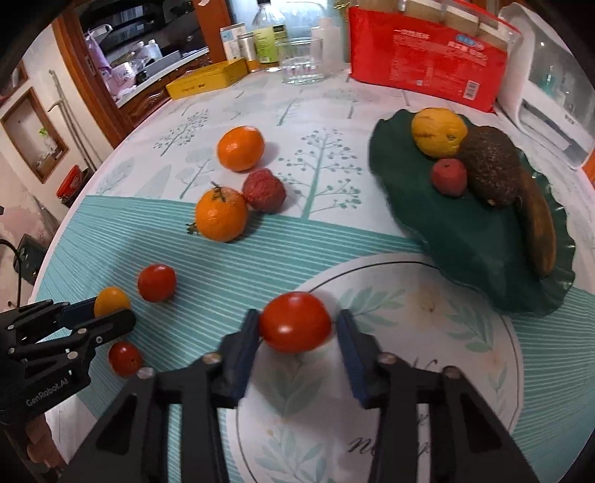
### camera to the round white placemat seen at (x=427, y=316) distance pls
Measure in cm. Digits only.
12.1

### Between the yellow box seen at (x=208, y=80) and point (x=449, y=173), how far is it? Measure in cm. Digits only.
48.9

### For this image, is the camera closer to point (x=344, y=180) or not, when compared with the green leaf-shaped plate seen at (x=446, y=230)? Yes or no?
no

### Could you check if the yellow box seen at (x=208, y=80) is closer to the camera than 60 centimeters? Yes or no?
yes

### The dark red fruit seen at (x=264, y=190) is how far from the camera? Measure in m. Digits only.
0.150

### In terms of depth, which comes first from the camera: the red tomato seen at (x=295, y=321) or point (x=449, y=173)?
red tomato seen at (x=295, y=321)

